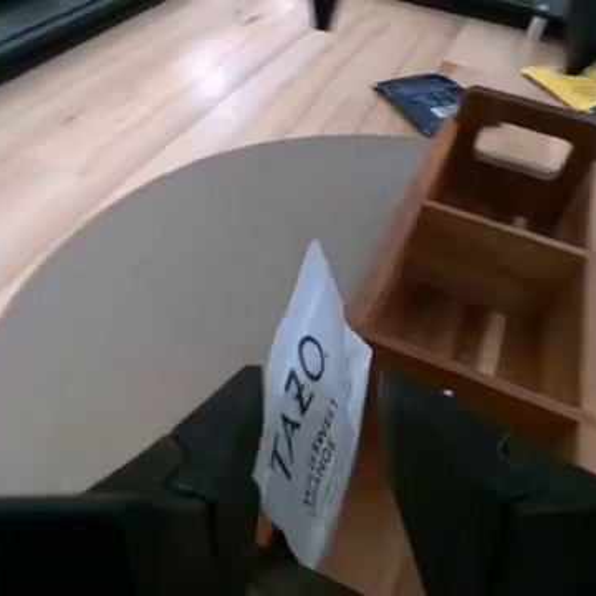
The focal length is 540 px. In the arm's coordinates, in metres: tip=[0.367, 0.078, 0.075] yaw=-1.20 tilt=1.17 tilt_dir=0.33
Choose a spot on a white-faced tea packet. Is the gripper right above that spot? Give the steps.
White-faced tea packet: pixel (310, 406)
Where the gripper would land: (325, 396)
Offset right in the picture ≈ -0.004 m
Offset up in the picture ≈ -0.005 m
Picture right, in the arm's axes = (cos(yaw), sin(yaw)) = (cos(-1.20), sin(-1.20)) = (0.362, -0.932)
Picture up, in the arm's axes = (-sin(yaw), cos(yaw)) = (0.932, 0.362)
Move = offset right × picture right + offset up × picture up = -0.004 × (0.362, -0.932) + (-0.005) × (0.932, 0.362) = (-0.006, 0.002) m
Goal = tip + move = (0.367, 0.078) + (-0.006, 0.002) = (0.361, 0.080) m
Length of the move = √((-0.006)² + 0.002²) = 0.006 m
Lined up (within 0.02 m)? 0.006 < 0.02, so yes
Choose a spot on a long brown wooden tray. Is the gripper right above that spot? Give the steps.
Long brown wooden tray: pixel (495, 290)
Where the gripper would land: (325, 396)
Offset right in the picture ≈ 0.084 m
Offset up in the picture ≈ 0.095 m
Picture right, in the arm's axes = (cos(yaw), sin(yaw)) = (cos(-1.20), sin(-1.20)) = (0.362, -0.932)
Picture up, in the arm's axes = (-sin(yaw), cos(yaw)) = (0.932, 0.362)
Move = offset right × picture right + offset up × picture up = 0.084 × (0.362, -0.932) + 0.095 × (0.932, 0.362) = (0.119, -0.044) m
Goal = tip + move = (0.367, 0.078) + (0.119, -0.044) = (0.486, 0.034) m
Length of the move = √(0.119² + (-0.044)²) = 0.127 m
Lined up (within 0.02 m)? 0.127 ≥ 0.02, so no
